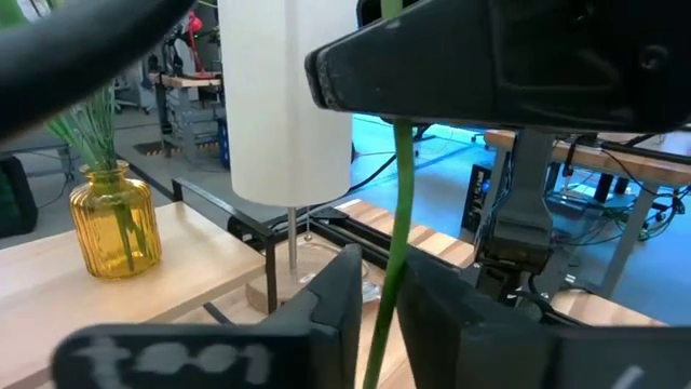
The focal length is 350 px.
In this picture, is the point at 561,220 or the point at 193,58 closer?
the point at 561,220

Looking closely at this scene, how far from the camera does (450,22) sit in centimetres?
6.9

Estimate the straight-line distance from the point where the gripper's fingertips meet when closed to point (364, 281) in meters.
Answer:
0.463

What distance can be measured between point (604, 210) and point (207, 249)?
2984mm

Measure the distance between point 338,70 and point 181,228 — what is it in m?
0.387

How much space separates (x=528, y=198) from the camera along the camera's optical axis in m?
0.433

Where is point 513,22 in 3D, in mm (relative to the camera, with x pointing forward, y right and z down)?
(71, 34, -36)

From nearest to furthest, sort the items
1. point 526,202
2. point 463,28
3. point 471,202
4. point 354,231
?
point 463,28 → point 526,202 → point 354,231 → point 471,202

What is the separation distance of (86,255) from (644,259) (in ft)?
9.448

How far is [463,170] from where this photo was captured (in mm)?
3812

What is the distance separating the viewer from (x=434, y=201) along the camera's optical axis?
2994 mm

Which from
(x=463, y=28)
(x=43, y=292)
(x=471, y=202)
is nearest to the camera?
(x=463, y=28)

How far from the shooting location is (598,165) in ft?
4.618

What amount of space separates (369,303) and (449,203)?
8.478 ft

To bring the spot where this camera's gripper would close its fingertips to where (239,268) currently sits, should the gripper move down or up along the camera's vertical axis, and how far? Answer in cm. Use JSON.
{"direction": "down", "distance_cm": 4.8}

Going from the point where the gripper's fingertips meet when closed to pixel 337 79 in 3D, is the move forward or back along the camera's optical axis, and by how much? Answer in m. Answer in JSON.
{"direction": "back", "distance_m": 0.043}

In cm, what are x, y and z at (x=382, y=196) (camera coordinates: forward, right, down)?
(307.1, 30.6, -1.5)

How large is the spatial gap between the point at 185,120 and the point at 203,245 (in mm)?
3246

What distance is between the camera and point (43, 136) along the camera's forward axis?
2364mm

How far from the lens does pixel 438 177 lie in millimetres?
3522

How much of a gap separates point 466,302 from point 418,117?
0.124ft

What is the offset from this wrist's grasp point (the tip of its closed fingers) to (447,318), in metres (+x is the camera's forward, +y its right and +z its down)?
(-0.047, 0.008, 0.003)

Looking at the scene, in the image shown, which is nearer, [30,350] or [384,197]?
[30,350]

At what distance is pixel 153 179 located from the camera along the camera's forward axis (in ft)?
10.329

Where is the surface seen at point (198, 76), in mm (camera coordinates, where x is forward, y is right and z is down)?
(3188, -1372, -1114)

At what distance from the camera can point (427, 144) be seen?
4717 millimetres
